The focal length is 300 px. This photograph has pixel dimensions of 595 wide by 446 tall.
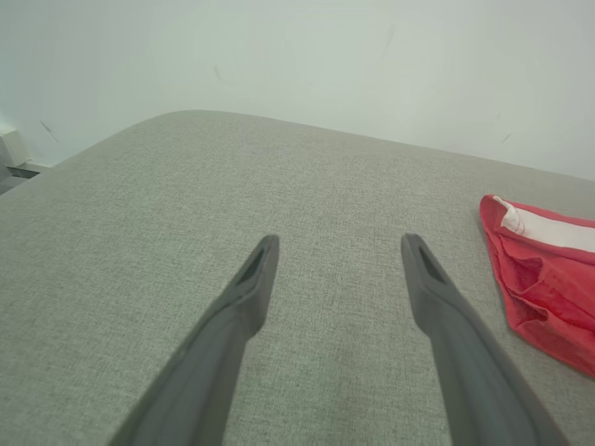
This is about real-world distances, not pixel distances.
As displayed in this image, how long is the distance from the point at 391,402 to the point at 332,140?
1.113 feet

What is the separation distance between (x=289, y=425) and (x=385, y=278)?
0.113 metres

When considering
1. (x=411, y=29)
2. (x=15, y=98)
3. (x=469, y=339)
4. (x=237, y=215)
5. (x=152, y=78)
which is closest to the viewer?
(x=469, y=339)

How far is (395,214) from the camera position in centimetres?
27.2

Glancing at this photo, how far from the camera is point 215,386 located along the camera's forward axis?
0.063 metres

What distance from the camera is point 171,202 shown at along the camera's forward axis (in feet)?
0.908

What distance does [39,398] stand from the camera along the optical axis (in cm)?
15.6

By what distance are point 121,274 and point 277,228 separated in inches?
4.43

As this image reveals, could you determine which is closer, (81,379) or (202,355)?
(202,355)

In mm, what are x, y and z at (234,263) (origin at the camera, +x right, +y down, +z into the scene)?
(-45, 29, 223)

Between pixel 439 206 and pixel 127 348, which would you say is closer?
pixel 127 348

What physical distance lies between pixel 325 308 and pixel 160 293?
0.107m

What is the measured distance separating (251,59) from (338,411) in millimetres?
625

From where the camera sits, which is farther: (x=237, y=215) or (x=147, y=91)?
(x=147, y=91)

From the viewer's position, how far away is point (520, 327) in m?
0.177

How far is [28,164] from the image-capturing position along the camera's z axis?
85.0 cm

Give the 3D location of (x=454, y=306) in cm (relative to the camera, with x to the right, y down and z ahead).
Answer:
(4.1, 2.2, 7.4)

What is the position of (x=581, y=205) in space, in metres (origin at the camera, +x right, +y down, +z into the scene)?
(0.338, -0.022, 0.314)

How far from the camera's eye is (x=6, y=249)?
237mm

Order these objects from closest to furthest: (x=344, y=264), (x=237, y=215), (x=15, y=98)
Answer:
(x=344, y=264) < (x=237, y=215) < (x=15, y=98)

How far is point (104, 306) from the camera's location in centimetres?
19.7

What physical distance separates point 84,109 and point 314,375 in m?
0.836

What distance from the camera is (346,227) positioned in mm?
254
